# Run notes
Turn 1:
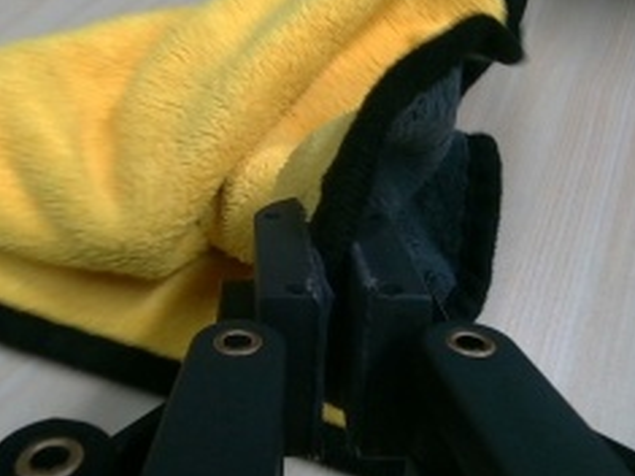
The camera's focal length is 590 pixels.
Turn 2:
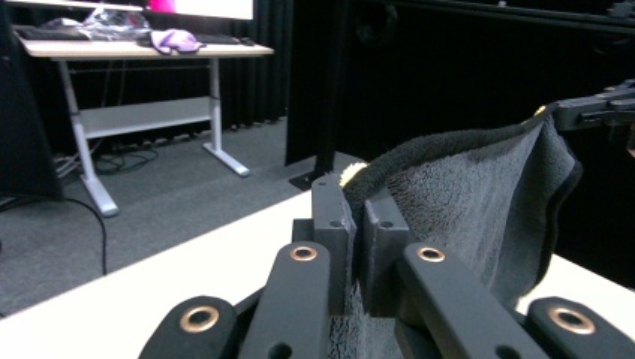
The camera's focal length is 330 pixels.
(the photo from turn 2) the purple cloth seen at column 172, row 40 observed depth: 147.6 cm
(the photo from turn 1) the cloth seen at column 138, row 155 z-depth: 15.0 cm
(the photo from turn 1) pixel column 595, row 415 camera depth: 17.9 cm
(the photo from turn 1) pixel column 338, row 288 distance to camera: 9.1 cm
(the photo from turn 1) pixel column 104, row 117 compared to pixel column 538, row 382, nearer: pixel column 538, row 382
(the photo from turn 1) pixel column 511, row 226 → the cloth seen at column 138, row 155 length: 13.2 cm
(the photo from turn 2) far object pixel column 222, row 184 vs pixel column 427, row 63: pixel column 222, row 184
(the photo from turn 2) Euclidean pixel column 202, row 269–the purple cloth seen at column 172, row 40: 138.7 cm
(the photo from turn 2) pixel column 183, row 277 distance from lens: 41.9 cm
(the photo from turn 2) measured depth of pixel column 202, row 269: 43.4 cm
